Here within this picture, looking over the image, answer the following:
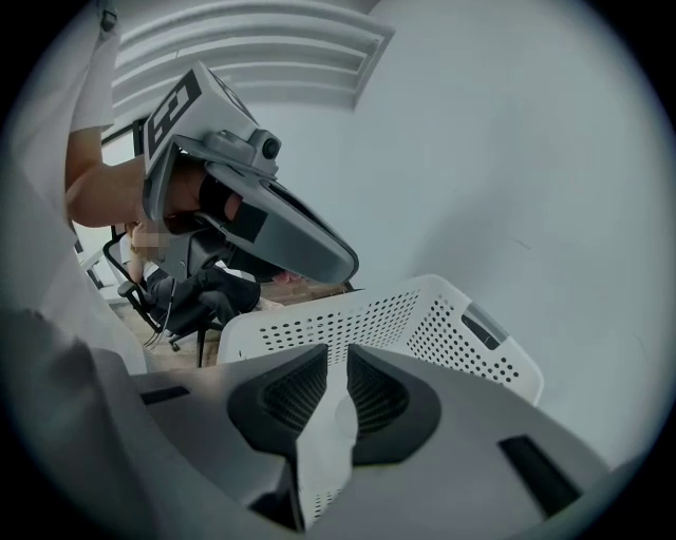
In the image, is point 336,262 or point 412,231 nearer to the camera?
point 336,262

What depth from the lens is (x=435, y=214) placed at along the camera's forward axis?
535 millimetres

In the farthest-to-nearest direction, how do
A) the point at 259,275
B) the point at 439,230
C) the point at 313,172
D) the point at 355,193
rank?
the point at 313,172
the point at 355,193
the point at 439,230
the point at 259,275

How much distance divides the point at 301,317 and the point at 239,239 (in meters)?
0.148

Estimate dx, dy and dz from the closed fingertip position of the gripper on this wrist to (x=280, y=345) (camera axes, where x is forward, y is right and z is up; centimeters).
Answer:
(10.9, -8.0, -6.2)

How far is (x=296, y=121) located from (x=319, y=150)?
286 millimetres

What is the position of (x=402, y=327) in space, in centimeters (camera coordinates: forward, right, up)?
(32.7, 14.1, -13.1)

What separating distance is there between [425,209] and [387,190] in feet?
0.848

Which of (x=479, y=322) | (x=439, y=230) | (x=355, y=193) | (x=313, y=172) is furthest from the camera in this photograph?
(x=313, y=172)

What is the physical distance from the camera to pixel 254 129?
94 millimetres

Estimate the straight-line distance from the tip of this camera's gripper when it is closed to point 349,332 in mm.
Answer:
161

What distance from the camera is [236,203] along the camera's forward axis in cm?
7.3

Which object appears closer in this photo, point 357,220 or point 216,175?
point 216,175

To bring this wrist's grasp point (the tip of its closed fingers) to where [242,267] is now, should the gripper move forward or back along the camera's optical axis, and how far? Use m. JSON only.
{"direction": "forward", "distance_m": 0.031}

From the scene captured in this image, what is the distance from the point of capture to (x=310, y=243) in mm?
83

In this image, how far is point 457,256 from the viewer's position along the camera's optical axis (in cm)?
47.7

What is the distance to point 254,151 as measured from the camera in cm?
9.4

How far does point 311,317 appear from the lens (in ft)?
0.680

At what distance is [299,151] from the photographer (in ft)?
3.246

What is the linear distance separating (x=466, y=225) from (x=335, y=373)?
575 millimetres

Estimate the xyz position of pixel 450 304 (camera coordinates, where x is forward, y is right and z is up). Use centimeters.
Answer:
(24.3, 19.5, -6.3)

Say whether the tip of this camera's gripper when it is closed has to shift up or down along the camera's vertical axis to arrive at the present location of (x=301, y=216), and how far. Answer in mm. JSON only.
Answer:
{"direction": "up", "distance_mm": 82}

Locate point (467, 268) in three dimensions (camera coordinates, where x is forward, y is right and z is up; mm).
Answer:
(449, 428, -1)

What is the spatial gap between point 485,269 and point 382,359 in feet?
1.739

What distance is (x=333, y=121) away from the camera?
2.608 ft

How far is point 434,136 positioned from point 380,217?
1.512 feet
